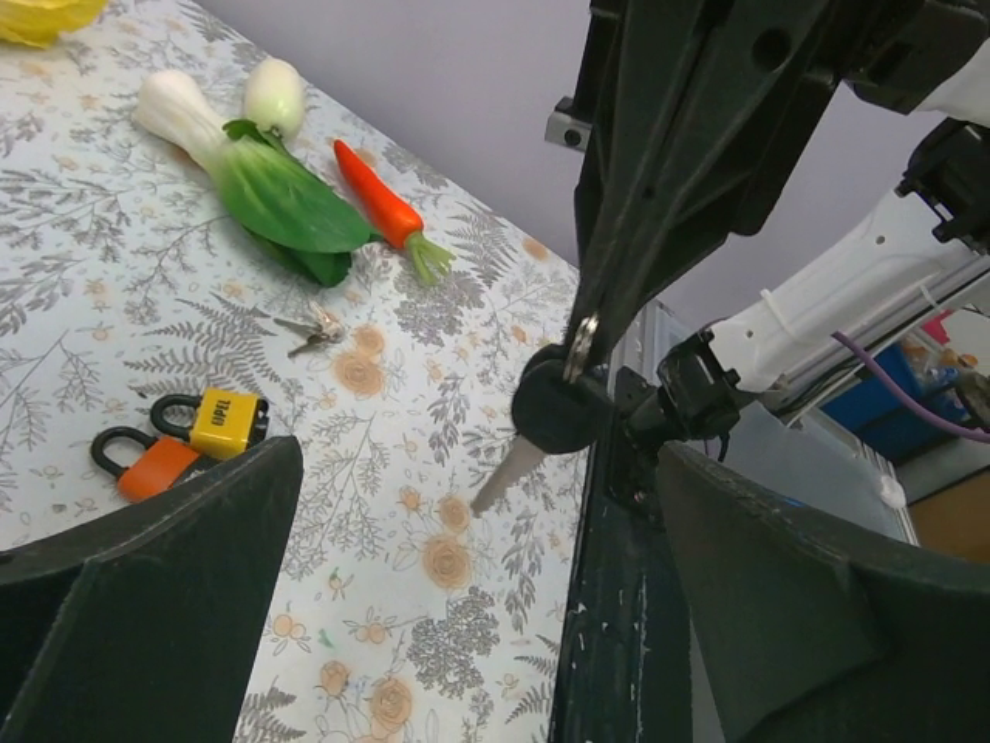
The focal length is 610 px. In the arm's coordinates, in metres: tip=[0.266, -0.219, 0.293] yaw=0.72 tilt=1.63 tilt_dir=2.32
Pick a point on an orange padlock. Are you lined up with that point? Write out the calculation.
Orange padlock: at (166, 463)
Spot straight below the gripper: (223, 715)
Gap right in the image ~ -0.075 m
Gap up in the image ~ 0.121 m
Image right, in the arm's axes = (cos(yaw), sin(yaw)) = (cos(0.72), sin(0.72)) = (0.752, 0.659)
Image up, in the arm's axes = (-sin(yaw), cos(yaw)) = (-0.659, 0.752)
Move = gap right * image right + gap up * image up = -0.075 * (0.752, 0.659) + 0.121 * (-0.659, 0.752) = (-0.136, 0.042) m
New position = tip + move = (0.266, -0.219) + (-0.136, 0.042) = (0.130, -0.177) m
Distance to move = sqrt((-0.136)**2 + 0.042**2) = 0.142 m
Lined up (within 0.02 m)? 0.142 >= 0.02, so no
